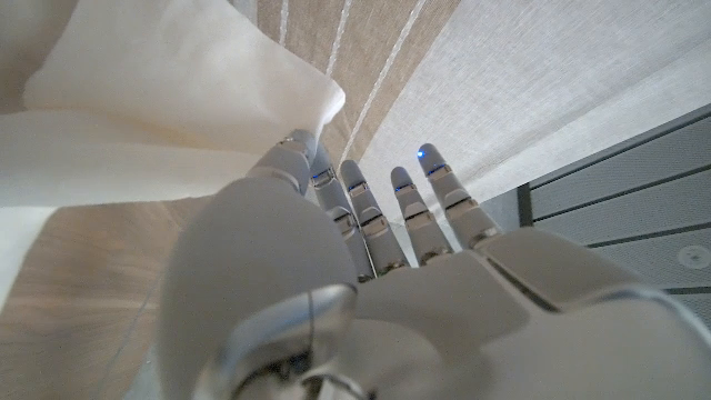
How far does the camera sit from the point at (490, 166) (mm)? That's 677 mm.
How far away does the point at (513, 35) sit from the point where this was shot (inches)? That's 16.2 in.
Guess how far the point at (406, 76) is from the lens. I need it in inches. 20.4 in or so.
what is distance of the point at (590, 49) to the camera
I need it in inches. 15.8 in.
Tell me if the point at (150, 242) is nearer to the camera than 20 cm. Nope.
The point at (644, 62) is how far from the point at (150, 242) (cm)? Just about 92.7 cm.
